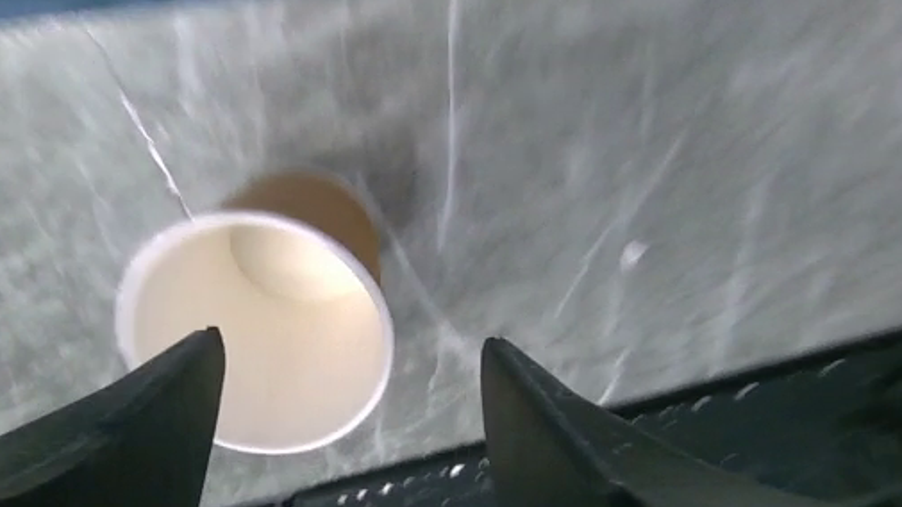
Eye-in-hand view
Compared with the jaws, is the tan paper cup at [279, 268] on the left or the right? That's left.
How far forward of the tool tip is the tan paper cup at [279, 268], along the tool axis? Roughly 11.6 cm ahead of the tips.
